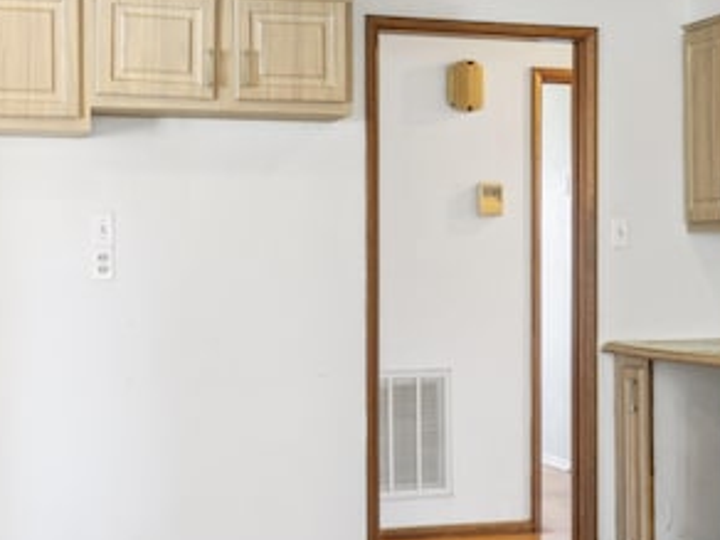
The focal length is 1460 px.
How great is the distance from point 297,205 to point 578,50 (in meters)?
1.27

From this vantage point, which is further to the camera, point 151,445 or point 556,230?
point 556,230

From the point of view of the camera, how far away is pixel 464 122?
645 centimetres

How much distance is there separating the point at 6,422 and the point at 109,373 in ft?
1.17

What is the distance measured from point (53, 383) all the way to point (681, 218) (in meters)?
2.38

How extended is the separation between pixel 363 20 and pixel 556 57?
167cm

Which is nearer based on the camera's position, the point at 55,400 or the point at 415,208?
the point at 55,400

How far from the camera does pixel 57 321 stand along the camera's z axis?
4893 millimetres

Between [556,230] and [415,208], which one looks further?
[556,230]

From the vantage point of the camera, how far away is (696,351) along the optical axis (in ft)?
15.9

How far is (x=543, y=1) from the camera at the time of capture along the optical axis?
538cm

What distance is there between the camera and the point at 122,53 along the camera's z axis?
15.4ft

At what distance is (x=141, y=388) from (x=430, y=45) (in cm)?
223

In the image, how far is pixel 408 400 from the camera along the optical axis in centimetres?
641

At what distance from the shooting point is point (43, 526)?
487 cm

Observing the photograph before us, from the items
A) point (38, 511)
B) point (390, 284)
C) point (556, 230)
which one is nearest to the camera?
point (38, 511)

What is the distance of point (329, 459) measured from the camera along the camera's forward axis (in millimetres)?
5094

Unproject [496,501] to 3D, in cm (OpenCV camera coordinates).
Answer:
(61, 103, 647)

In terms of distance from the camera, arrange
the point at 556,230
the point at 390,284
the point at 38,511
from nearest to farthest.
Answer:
1. the point at 38,511
2. the point at 390,284
3. the point at 556,230

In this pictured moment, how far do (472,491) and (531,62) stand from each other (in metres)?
1.95

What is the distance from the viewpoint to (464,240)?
6.46m

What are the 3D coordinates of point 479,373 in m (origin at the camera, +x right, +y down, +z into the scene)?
(0.53, 0.46, 6.47)

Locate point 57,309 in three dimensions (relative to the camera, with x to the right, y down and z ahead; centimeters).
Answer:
(-98, 13, 489)
